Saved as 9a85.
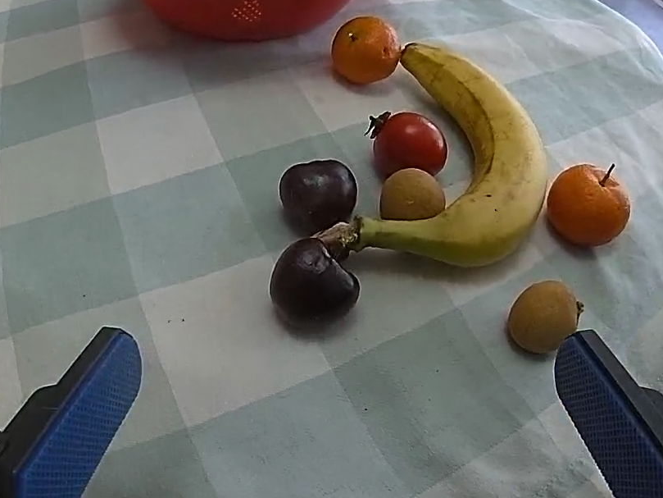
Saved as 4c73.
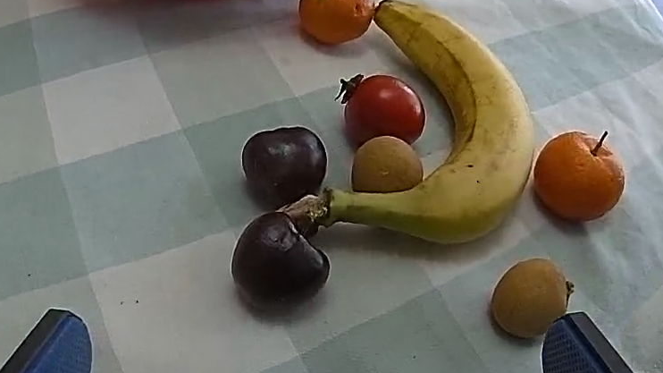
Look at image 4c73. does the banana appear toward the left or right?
Right
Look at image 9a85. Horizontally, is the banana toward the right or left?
Right
